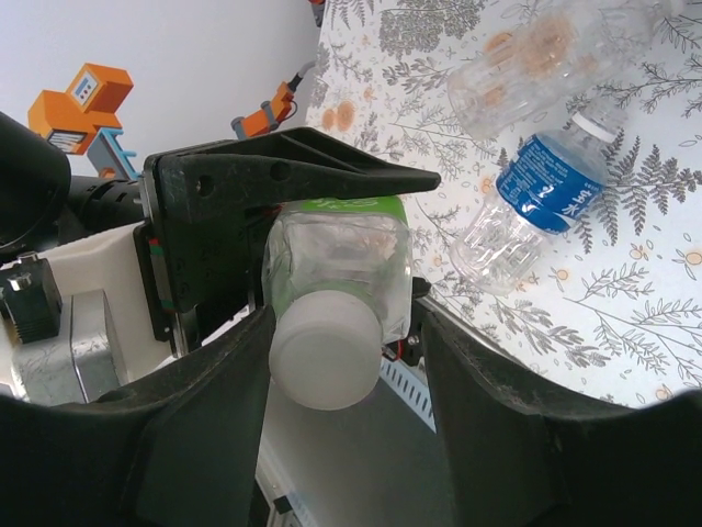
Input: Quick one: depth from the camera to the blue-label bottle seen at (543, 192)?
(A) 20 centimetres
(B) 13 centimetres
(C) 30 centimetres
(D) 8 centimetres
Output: (C) 30 centimetres
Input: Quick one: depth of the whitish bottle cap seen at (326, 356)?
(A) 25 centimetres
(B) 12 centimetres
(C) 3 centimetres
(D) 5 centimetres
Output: (B) 12 centimetres
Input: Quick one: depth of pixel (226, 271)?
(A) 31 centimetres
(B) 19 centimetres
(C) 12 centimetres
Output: (B) 19 centimetres
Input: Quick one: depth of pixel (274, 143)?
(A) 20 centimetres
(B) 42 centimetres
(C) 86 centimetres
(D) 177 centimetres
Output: (A) 20 centimetres
